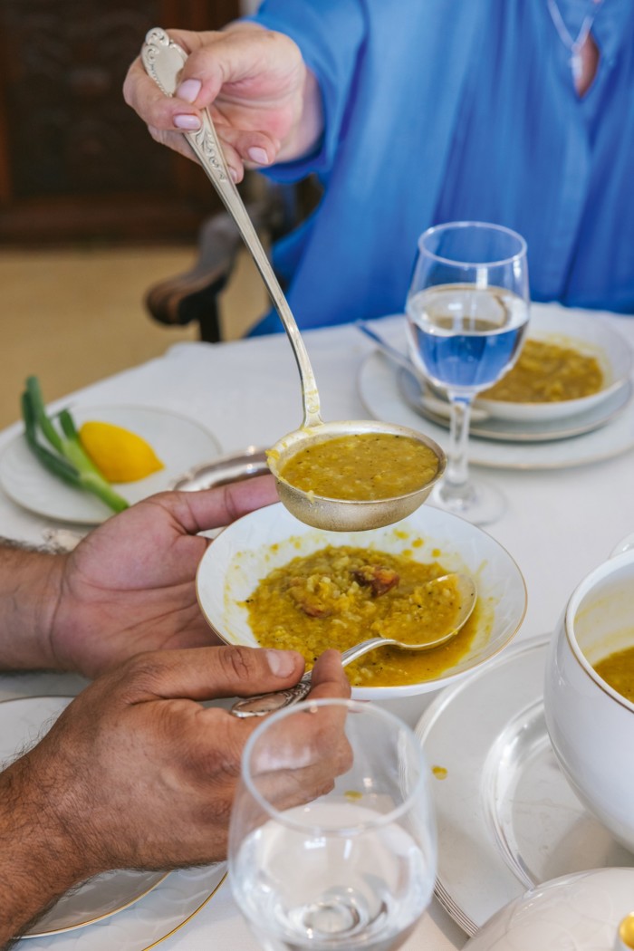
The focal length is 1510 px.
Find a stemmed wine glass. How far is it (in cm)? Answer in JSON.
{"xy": [465, 336], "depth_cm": 92.6}
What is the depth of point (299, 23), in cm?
120.5
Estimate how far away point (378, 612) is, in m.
0.806
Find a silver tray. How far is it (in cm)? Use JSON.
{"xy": [224, 471], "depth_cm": 96.0}
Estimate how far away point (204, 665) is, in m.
0.703
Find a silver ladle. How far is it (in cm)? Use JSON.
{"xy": [312, 423], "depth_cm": 86.8}
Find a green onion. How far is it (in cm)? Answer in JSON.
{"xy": [63, 448], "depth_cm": 99.1}
